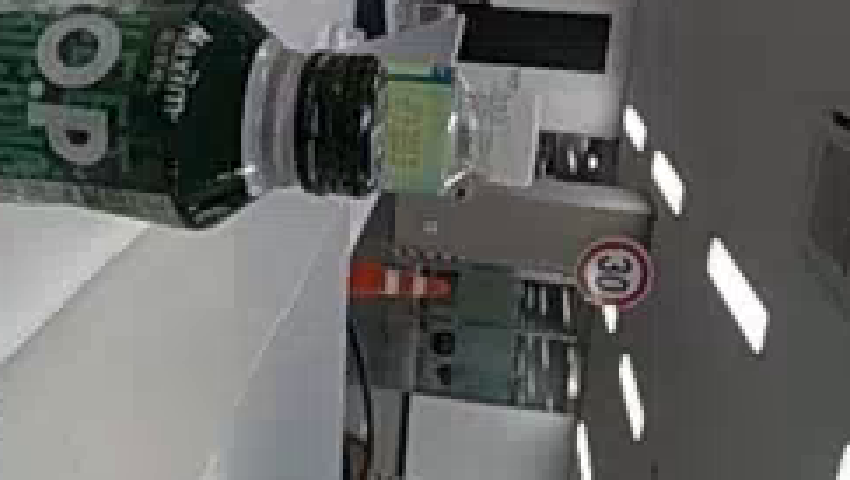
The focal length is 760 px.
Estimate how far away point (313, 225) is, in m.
0.397
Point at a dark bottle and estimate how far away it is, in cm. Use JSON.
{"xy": [134, 110], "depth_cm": 17.6}
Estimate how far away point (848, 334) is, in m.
3.585
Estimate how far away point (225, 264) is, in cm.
35.0
